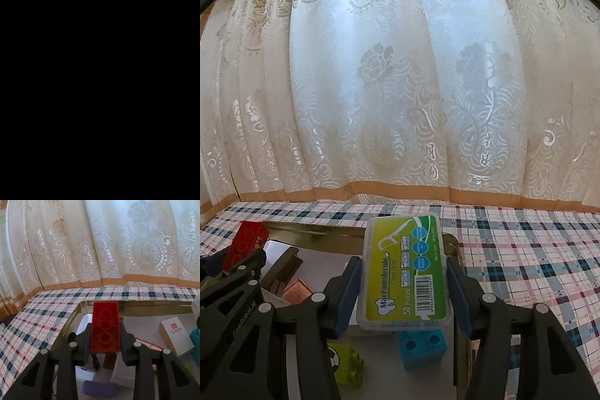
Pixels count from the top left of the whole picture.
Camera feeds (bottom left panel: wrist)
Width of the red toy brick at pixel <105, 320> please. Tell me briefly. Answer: 31 millimeters
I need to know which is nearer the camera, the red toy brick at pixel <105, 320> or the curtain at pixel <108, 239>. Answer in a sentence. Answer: The closer one is the red toy brick.
